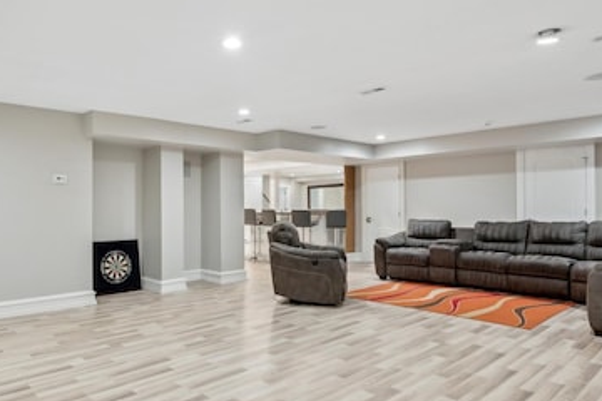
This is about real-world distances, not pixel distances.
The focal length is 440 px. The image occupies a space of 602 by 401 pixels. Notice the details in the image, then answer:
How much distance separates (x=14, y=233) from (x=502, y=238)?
7.06m

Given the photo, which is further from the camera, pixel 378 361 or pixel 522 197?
pixel 522 197

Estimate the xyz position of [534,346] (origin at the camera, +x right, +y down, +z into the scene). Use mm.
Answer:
(2025, 1306, 4042)

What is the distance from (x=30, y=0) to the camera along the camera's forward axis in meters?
2.71

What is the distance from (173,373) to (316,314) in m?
2.28

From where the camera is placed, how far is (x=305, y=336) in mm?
4224

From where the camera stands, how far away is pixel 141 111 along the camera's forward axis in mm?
5637

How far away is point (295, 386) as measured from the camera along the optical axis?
2982 mm

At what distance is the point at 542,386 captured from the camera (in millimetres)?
3114

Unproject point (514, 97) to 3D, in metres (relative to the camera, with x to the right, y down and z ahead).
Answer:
(2.44, -1.17, 5.57)

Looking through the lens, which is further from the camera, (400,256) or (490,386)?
(400,256)

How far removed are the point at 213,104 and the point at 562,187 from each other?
18.9 feet

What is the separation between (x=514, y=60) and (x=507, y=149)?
4.01 meters

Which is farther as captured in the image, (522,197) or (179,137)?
(522,197)

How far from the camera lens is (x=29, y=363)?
10.8 ft

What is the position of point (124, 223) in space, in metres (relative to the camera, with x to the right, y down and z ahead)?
(-2.77, 0.37, 6.65)

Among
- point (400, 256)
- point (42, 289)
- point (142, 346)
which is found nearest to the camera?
point (142, 346)

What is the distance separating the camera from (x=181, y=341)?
3974 millimetres

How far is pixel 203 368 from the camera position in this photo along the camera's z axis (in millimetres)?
3289

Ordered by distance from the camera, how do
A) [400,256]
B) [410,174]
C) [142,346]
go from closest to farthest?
[142,346], [400,256], [410,174]

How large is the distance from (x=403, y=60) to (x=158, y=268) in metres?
4.52

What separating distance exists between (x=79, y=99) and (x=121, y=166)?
1.84m

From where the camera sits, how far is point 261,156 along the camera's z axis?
825 centimetres
